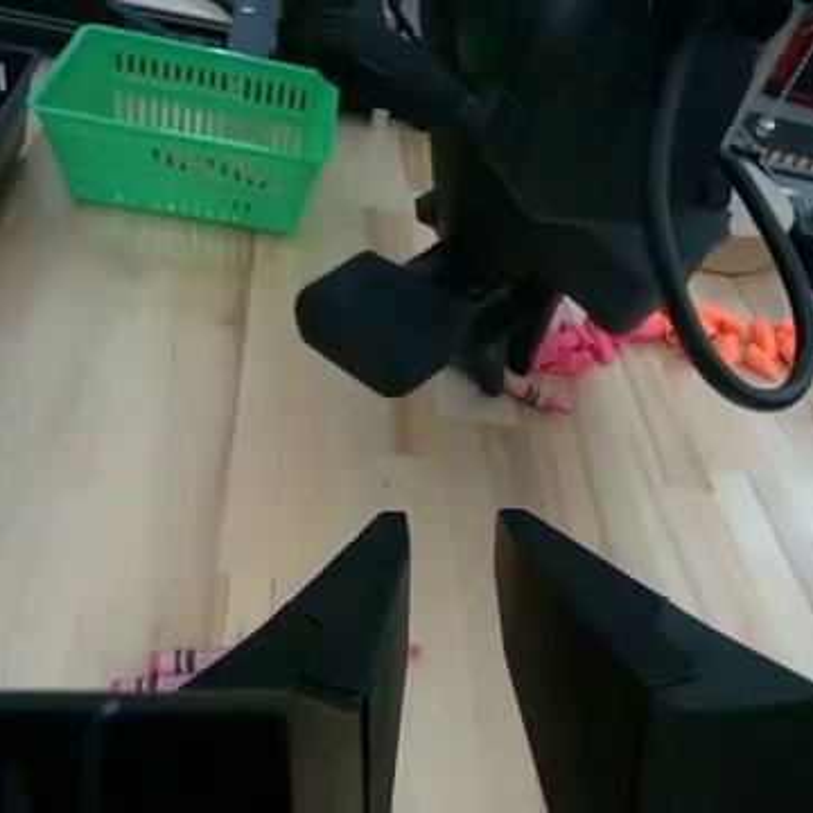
Figure out the three-component gripper-frame offset to the green basket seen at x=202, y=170. In m, please. No need to be exact. Answer: 0.11 to the left / 0.04 up / 0.31 forward
